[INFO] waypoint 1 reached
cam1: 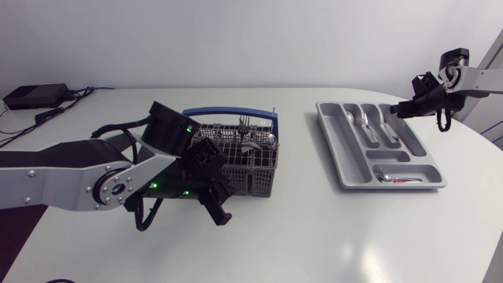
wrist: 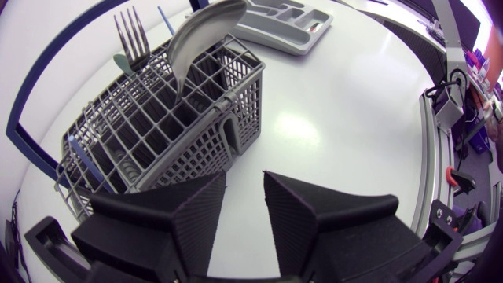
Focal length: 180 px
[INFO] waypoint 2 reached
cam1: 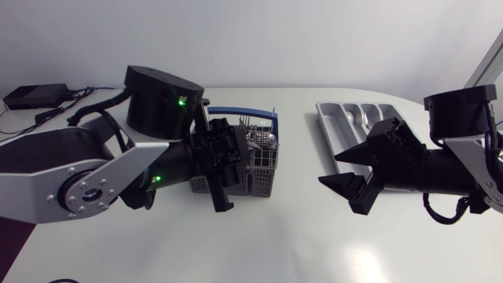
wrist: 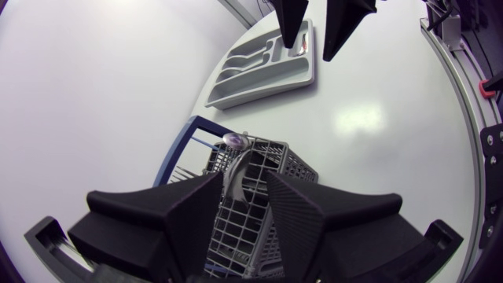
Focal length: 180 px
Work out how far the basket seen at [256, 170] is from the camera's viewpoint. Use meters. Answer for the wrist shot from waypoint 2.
0.212
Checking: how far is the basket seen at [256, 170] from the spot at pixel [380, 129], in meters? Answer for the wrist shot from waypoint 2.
0.214
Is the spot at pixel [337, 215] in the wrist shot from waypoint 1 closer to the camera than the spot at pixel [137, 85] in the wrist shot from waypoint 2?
yes
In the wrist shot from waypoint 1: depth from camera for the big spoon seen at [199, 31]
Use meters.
0.086
